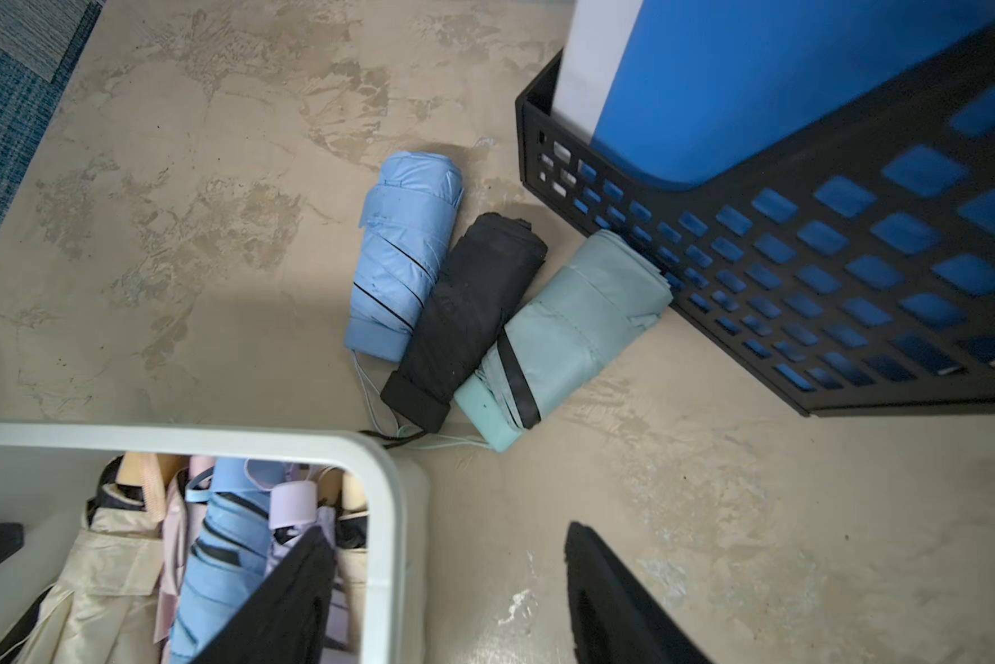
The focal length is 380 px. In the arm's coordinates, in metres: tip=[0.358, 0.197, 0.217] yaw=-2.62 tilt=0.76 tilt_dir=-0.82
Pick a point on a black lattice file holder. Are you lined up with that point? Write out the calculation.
Black lattice file holder: pixel (790, 264)
Where the gripper would land if it went straight down: (507, 485)
Gap right in the picture ~ 0.140 m
Gap up in the picture ~ 0.102 m
Picture right, in the arm's axes = (cos(yaw), sin(yaw)) = (cos(-2.62), sin(-2.62)) = (-0.867, -0.498)
Picture up, in the arm's axes = (-sin(yaw), cos(yaw)) = (0.498, -0.867)
Move = gap right * picture right + gap up * picture up = 0.140 * (-0.867, -0.498) + 0.102 * (0.498, -0.867) = (-0.071, -0.158) m
New position = tip + move = (0.358, 0.197) + (-0.071, -0.158) = (0.287, 0.039) m
Distance to move = sqrt((-0.071)**2 + (-0.158)**2) = 0.173 m
Lined up (within 0.02 m)? 0.173 >= 0.02, so no
